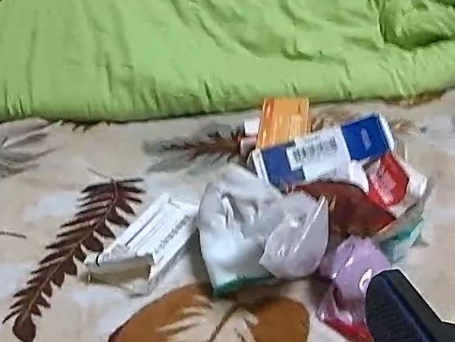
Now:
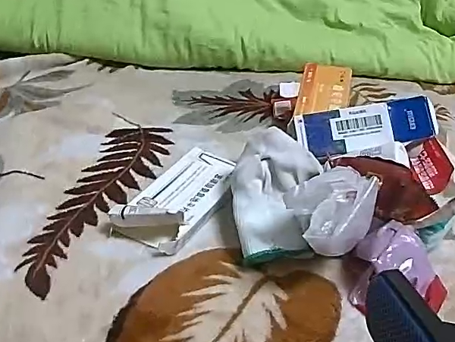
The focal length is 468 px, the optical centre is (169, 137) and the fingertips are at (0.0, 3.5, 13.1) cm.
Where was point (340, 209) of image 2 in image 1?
[293, 233]
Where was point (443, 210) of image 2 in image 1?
[401, 219]
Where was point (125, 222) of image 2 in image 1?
[100, 268]
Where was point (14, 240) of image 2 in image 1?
[1, 296]
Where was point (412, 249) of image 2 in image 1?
[371, 261]
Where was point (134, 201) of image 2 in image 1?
[109, 249]
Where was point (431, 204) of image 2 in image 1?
[387, 215]
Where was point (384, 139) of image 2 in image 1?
[339, 161]
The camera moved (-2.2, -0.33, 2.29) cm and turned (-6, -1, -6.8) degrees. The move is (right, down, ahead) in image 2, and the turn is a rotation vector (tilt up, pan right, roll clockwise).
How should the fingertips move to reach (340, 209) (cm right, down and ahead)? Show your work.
In image 1: (293, 233)
Lens distortion: too large to triangulate
Estimated depth ≈ 23.8 cm
Right of the camera ≈ 9.2 cm
Down from the camera ≈ 3.9 cm
From the fingertips = (right, down, depth) − fingertips = (9.2, 3.9, 23.8) − (0.0, 3.5, 13.1) = (9.2, 0.4, 10.7) cm
Is that point where the fingertips would close? no
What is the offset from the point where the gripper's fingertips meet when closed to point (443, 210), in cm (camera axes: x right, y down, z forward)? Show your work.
In image 1: (401, 219)
Lens distortion: too large to triangulate
Estimated depth ≈ 27.2 cm
Right of the camera ≈ 18.3 cm
Down from the camera ≈ 4.8 cm
From the fingertips = (right, down, depth) − fingertips = (18.3, 4.8, 27.2) − (0.0, 3.5, 13.1) = (18.3, 1.3, 14.1) cm
Is that point where the fingertips would close? no
